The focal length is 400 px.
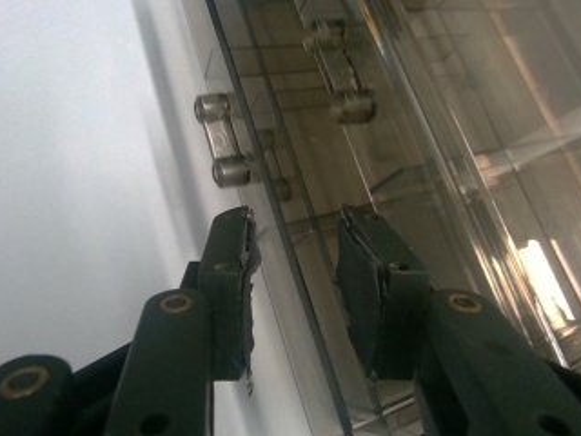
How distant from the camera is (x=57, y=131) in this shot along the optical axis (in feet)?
0.56

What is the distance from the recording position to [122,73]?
0.19 meters

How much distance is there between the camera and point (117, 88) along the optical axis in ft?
0.61

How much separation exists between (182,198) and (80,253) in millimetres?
50

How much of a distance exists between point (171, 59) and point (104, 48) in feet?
0.11

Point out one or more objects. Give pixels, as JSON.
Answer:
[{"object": "metal latch", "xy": [220, 138]}]

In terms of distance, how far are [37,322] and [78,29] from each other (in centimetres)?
14.1

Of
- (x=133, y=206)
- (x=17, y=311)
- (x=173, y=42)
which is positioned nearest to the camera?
(x=17, y=311)

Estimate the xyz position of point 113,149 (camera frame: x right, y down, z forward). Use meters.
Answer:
(-0.082, -0.032, 0.178)

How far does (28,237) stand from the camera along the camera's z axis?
15.6cm

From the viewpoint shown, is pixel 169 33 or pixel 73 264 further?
pixel 169 33

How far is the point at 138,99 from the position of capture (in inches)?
7.44

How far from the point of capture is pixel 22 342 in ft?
0.48

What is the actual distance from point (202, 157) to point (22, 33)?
103mm

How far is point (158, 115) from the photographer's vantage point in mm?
190

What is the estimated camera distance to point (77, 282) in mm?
157

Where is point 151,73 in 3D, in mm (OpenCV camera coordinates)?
(-71, -73, 195)

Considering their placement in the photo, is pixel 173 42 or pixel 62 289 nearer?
pixel 62 289
